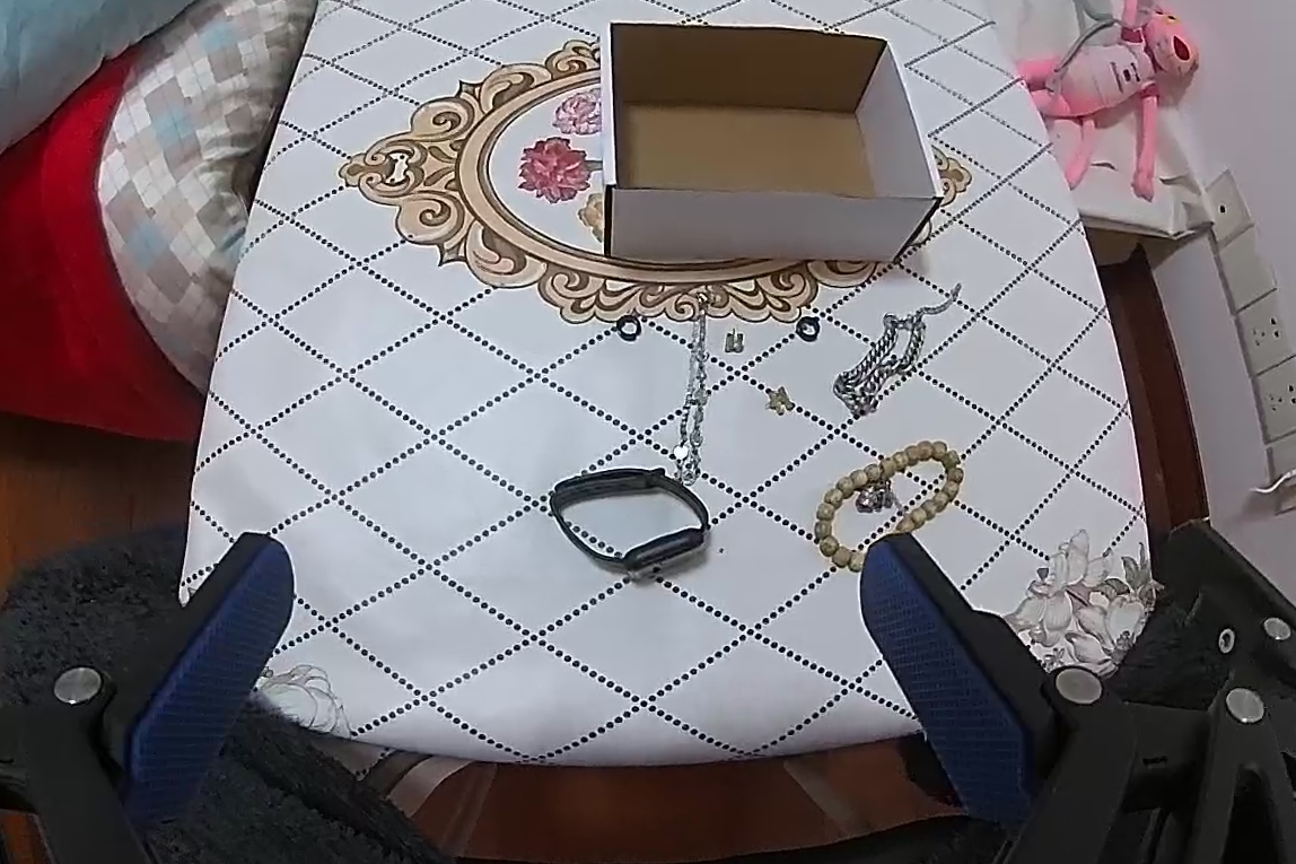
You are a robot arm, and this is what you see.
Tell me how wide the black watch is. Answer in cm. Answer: 7.5 cm.
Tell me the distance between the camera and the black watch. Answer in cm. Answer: 33.7 cm.
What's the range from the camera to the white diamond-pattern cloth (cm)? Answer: 34.8 cm.
